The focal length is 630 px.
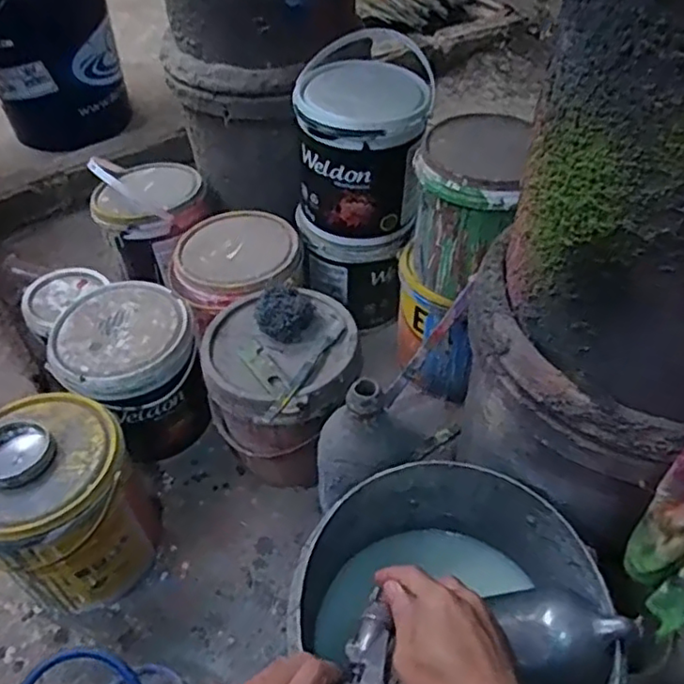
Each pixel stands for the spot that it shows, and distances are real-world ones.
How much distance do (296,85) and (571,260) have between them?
1.769 feet

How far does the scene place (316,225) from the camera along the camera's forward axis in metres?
0.927

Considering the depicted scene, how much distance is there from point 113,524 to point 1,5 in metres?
1.094

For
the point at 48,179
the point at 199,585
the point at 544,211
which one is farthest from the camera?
the point at 48,179

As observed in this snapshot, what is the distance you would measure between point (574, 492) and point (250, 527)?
1.409 feet

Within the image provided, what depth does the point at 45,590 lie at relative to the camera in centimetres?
72.5

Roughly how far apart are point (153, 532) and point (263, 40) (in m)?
0.684

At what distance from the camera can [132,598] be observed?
0.781 m

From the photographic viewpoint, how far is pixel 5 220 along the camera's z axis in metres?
1.299

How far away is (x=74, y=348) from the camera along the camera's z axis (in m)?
0.804

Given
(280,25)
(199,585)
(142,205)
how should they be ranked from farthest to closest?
(142,205) → (280,25) → (199,585)

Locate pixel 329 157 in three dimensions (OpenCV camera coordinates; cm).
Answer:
(-1.7, -24.1, 82.8)

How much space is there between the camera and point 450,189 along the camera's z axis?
0.705 metres

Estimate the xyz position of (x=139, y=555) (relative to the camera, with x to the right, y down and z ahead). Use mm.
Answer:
(-246, 260, 770)

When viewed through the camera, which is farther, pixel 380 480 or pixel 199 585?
pixel 199 585

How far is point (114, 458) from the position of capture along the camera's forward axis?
2.215ft

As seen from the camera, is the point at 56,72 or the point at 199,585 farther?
the point at 56,72

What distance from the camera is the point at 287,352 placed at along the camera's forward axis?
2.534 feet

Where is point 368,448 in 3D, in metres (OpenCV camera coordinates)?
(0.026, 0.102, 0.605)

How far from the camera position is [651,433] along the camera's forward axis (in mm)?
470

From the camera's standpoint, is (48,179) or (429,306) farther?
(48,179)

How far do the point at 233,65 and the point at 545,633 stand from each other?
2.600ft

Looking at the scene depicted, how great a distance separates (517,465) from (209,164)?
0.694 metres
